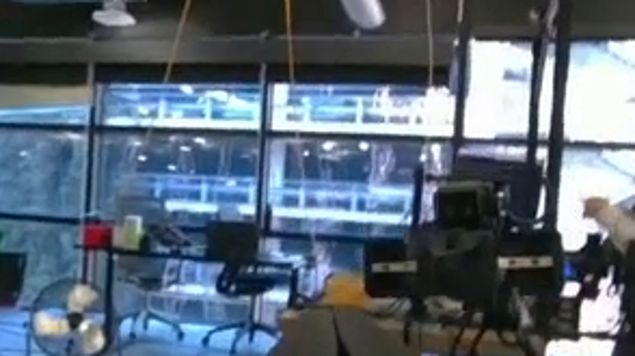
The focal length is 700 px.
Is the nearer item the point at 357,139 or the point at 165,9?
the point at 357,139

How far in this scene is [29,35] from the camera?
580.4 cm

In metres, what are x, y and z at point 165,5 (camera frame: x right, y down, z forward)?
(-1.220, -1.369, 5.594)

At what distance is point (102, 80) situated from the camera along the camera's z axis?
221.72 inches

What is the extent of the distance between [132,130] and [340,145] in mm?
1674

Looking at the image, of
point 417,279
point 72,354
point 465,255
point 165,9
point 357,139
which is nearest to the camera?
point 465,255

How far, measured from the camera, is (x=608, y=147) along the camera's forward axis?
4872mm

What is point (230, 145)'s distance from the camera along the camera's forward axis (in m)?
5.36

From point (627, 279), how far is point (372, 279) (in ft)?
5.13

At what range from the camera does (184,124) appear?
5454 mm

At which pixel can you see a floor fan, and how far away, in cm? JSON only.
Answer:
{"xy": [68, 333], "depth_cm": 444.6}

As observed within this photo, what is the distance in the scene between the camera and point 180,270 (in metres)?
5.26

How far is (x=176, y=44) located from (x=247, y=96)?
74.0 cm

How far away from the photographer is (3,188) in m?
5.68

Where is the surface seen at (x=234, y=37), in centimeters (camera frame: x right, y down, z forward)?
(-65.1, -107.6, 545.0)

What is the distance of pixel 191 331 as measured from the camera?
5.33 m

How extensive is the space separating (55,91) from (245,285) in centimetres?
232.6

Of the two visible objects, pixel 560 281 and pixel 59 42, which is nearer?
pixel 560 281
